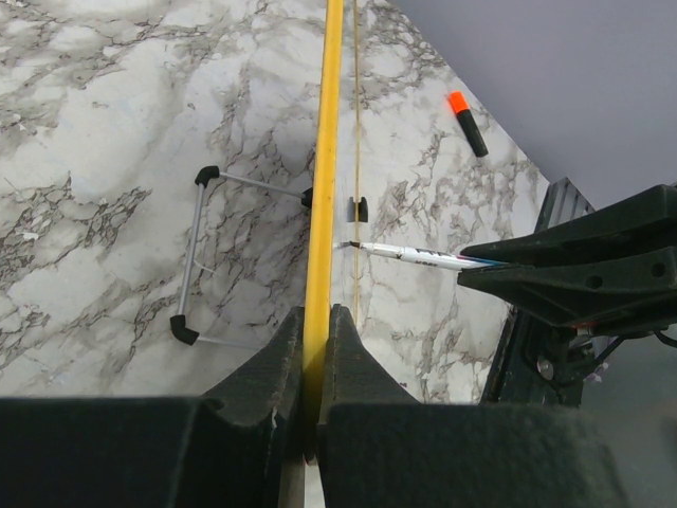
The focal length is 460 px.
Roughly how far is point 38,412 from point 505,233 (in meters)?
0.661

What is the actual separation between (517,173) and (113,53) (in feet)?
1.931

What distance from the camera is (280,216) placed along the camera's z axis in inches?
17.01

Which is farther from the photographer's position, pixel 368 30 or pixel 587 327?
pixel 368 30

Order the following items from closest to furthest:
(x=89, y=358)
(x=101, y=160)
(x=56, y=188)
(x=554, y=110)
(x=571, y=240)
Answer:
(x=571, y=240)
(x=89, y=358)
(x=56, y=188)
(x=101, y=160)
(x=554, y=110)

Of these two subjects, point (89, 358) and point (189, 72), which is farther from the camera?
point (189, 72)

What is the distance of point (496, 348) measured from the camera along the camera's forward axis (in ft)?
1.754

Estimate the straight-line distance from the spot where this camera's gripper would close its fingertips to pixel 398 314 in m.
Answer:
0.329

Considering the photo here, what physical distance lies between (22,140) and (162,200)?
10.2 cm

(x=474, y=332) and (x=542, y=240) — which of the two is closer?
(x=542, y=240)

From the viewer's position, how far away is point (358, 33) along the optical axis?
2.065ft

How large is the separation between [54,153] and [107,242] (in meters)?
0.077

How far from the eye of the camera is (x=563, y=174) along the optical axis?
0.797 metres

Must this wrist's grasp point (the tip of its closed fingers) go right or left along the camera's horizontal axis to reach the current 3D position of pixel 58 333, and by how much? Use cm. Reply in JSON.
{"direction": "left", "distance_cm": 17.5}

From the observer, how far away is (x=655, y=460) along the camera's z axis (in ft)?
2.050

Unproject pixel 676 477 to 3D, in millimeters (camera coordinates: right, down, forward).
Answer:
(482, 319, 638)

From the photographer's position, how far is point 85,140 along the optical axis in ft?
1.161

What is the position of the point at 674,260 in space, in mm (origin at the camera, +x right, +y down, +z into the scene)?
(169, 3, 226)

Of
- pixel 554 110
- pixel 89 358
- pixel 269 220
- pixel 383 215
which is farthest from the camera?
pixel 554 110

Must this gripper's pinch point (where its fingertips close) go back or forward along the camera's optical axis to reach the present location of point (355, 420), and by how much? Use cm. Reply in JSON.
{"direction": "back", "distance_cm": 11.6}

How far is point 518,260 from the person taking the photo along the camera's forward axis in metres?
0.298

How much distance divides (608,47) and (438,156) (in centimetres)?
30.4

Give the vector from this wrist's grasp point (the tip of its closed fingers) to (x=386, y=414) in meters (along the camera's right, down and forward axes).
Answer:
(0.010, -0.009, -0.116)

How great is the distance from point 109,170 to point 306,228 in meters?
0.176

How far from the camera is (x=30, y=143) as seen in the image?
33.0cm

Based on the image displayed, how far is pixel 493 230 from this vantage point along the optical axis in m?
0.628

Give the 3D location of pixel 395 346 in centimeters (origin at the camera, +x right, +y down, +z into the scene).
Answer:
(5.6, 9.1, 44.9)
